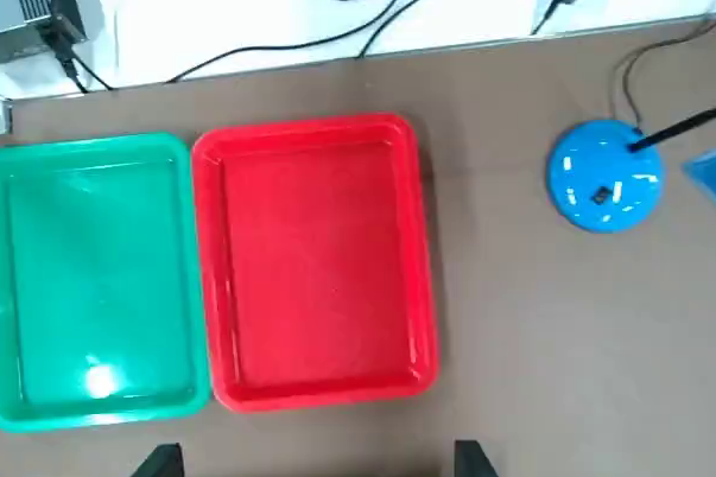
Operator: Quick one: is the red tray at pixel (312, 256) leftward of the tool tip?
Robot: Yes.
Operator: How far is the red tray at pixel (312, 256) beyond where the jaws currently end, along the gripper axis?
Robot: 412 millimetres or so.
